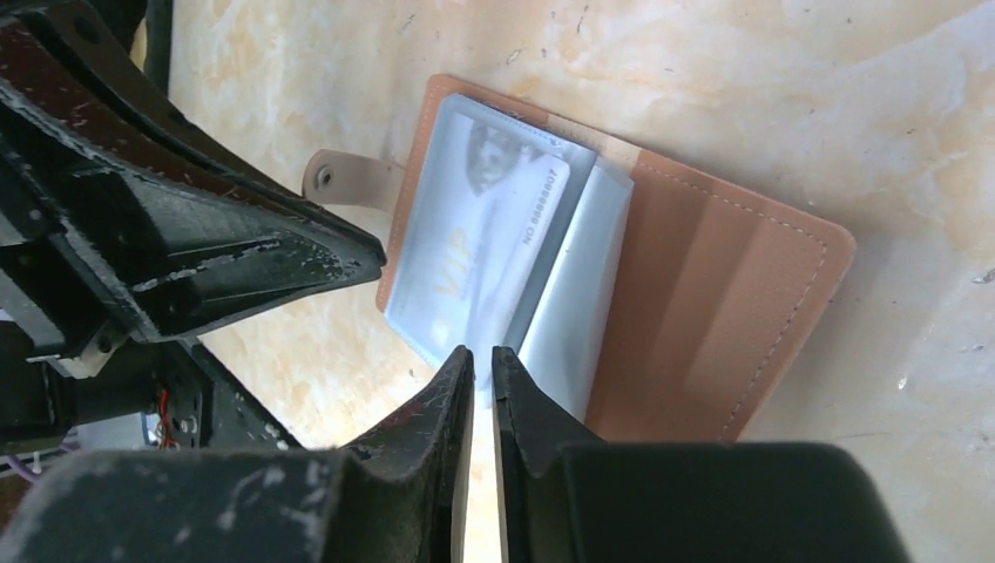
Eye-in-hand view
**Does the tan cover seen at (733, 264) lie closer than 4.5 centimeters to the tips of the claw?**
no

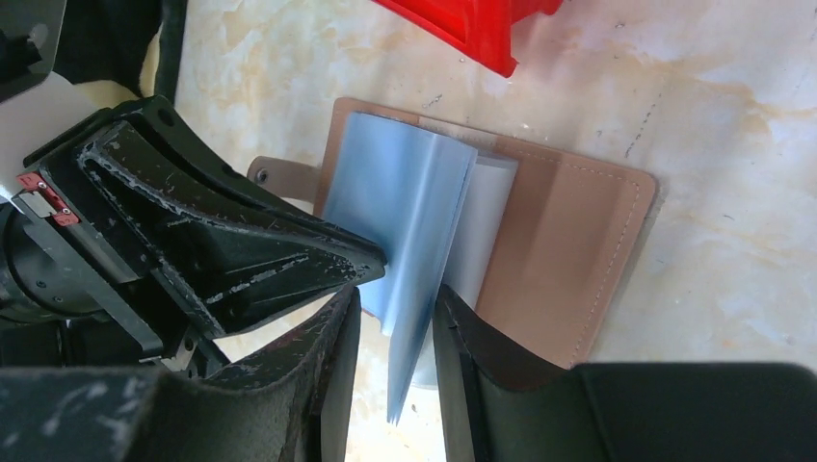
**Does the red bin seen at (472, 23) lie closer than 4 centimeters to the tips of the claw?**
no

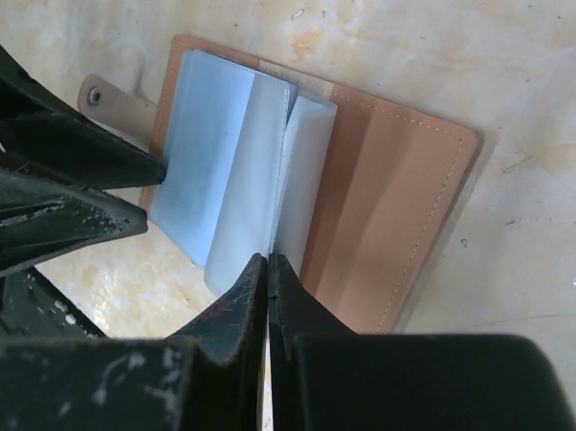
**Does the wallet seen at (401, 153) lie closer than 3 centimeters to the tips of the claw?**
no

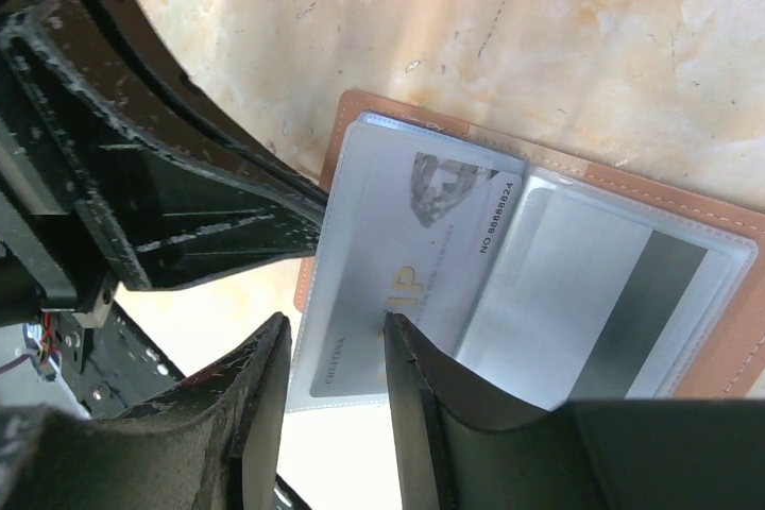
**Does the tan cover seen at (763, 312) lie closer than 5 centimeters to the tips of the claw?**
no

